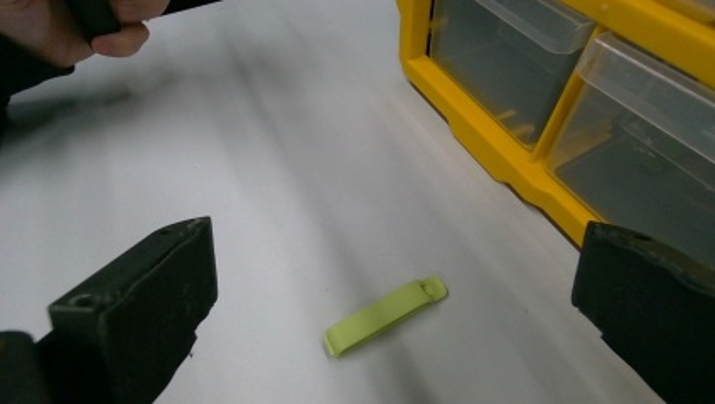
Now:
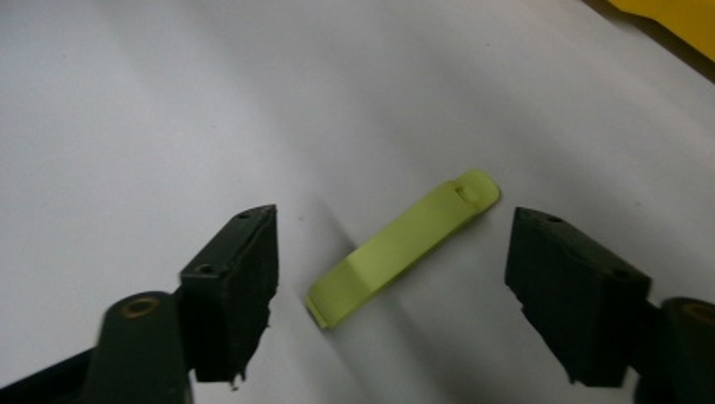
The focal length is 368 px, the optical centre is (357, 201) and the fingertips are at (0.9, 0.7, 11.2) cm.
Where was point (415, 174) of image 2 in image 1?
[399, 274]
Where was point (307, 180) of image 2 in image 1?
[335, 267]
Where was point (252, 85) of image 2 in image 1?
[310, 203]
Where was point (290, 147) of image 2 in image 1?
[328, 246]
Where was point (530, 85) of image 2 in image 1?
[474, 232]
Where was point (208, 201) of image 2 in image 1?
[271, 270]
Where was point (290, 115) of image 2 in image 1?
[331, 226]
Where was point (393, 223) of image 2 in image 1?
[382, 298]
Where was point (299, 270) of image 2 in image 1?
[320, 320]
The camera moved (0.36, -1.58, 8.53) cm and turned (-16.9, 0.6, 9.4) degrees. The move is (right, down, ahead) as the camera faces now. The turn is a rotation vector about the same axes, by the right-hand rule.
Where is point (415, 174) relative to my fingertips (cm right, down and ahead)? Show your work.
In image 1: (399, 274)
Lens distortion: small, but the shift is too small to rely on once the turn is undone
Depth ~ 12.3 cm
Right of the camera = (x - centre x) * depth / focal length = (415 - 357) * 12.3 / 368 = 1.9 cm
Down from the camera = (y - centre y) * depth / focal length = (174 - 201) * 12.3 / 368 = -0.9 cm
Offset = (right, down, depth) - fingertips = (1.9, -0.9, 12.3) - (0.9, 0.7, 11.2) = (1.0, -1.6, 1.1) cm
Would closing now pinch that exact spot? maybe
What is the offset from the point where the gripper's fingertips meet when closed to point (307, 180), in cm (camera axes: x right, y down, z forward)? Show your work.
In image 1: (335, 267)
Lens distortion: small
Without the rotation = (335, 267) rotated by (16.9, -0.6, -9.4) degrees = (333, 161)
Shift in x = 333 - 307 = 26 px
Pixels from centre = 333 - 357 = -24 px
Depth = (focal length * move right - pixels from centre * move ahead) / shift = (368 * 0.36 - (-24) * 8.53) / 26 = (132.48 - (-204.72)) / 26 = 337.2 / 26 = 13.0 cm
Right of the camera = (x - centre x) * depth / focal length = (307 - 357) * 13.0 / 368 = -1.8 cm
Down from the camera = (y - centre y) * depth / focal length = (180 - 201) * 13.0 / 368 = -0.7 cm
Offset = (right, down, depth) - fingertips = (-1.8, -0.7, 13.0) - (0.9, 0.7, 11.2) = (-2.7, -1.4, 1.8) cm
Would closing now pinch that exact spot? no
